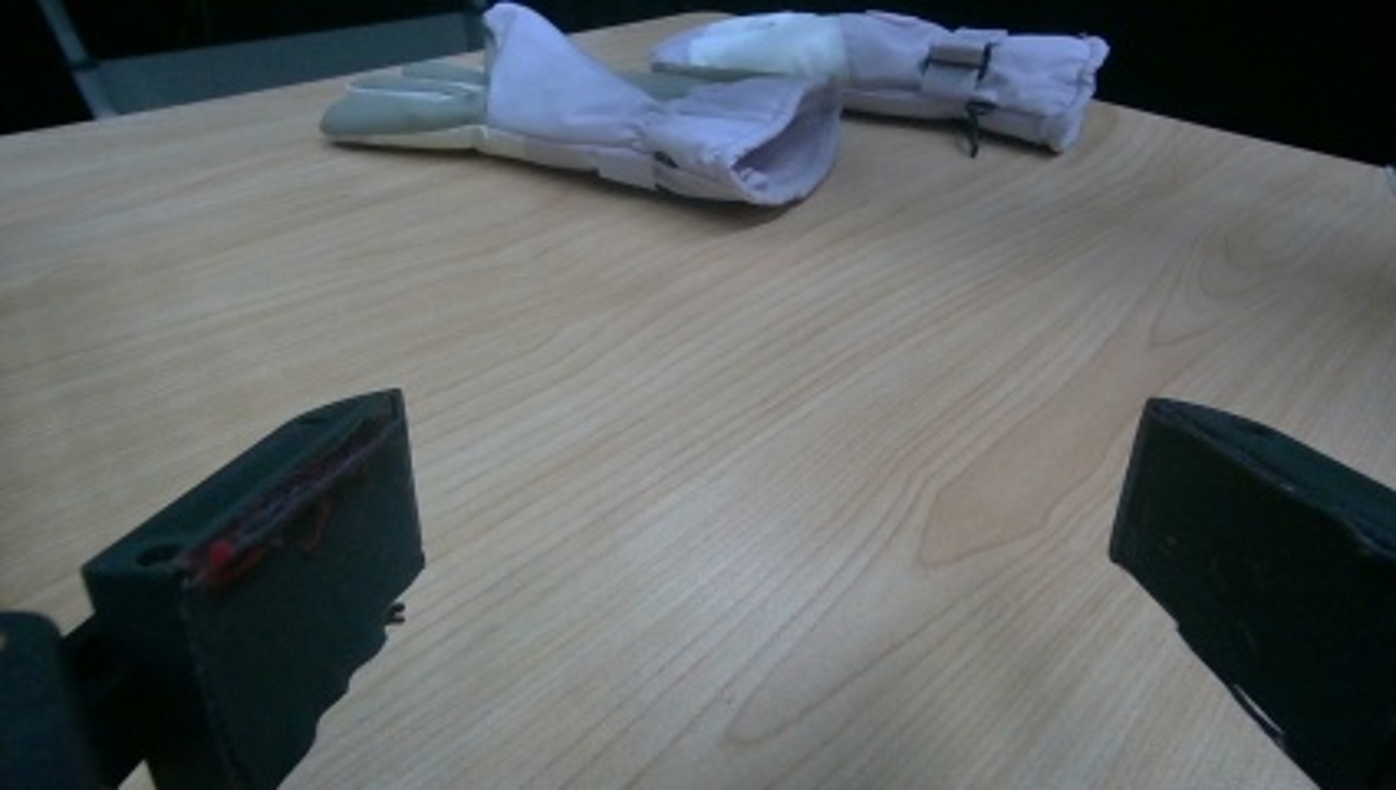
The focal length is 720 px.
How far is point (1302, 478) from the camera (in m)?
0.068
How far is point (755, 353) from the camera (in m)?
0.221
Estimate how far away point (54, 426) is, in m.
0.191
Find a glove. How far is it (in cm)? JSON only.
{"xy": [992, 77], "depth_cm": 35.4}
